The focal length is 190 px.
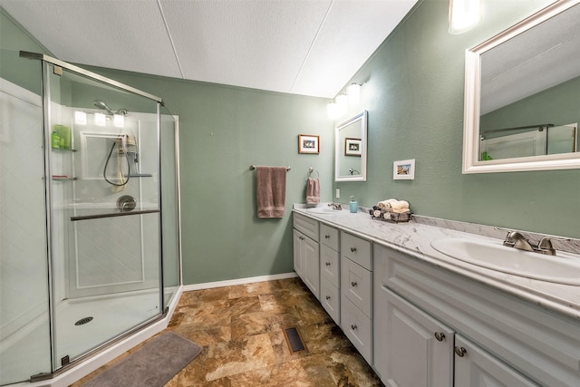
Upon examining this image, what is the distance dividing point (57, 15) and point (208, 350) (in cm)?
248

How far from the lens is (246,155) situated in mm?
2145

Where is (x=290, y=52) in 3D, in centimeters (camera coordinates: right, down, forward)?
(0, -119, 159)

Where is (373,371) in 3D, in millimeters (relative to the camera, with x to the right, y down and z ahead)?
(504, 1068, 1131)

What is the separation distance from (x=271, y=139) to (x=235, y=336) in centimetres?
189

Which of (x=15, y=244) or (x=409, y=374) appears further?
(x=15, y=244)

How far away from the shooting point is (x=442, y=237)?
0.94 meters

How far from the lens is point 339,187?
225 centimetres

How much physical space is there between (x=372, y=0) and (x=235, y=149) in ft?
5.37

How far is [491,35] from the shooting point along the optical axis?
0.92 metres

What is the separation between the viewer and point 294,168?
2.29 meters

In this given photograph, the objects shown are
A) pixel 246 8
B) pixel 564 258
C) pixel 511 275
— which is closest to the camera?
pixel 511 275

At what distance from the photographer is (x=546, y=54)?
0.77 meters

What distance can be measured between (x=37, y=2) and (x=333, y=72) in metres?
2.13

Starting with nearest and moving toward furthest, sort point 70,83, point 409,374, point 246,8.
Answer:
point 409,374 < point 246,8 < point 70,83

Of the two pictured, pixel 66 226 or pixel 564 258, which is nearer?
pixel 564 258

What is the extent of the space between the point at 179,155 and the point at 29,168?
3.22 ft

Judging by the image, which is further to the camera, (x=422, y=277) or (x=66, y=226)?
(x=66, y=226)

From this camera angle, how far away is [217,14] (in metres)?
1.27

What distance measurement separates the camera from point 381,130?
5.28 feet

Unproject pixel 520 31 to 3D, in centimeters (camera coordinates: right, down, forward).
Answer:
(101, -71, 82)

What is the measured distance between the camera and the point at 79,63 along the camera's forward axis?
1.71 m

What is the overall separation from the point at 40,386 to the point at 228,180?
174cm
